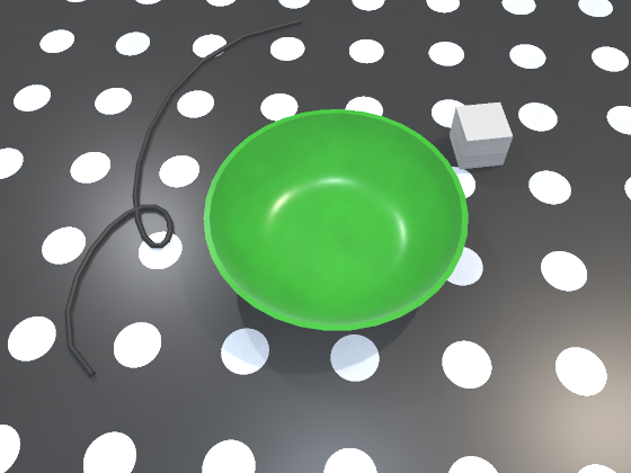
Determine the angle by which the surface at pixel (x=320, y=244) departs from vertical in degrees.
90
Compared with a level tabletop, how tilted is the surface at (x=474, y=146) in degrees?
90
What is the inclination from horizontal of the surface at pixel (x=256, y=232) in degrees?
33
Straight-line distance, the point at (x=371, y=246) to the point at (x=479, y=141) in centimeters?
8.6
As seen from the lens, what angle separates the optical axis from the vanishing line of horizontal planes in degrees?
59
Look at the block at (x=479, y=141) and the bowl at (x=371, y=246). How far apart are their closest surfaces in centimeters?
2.3
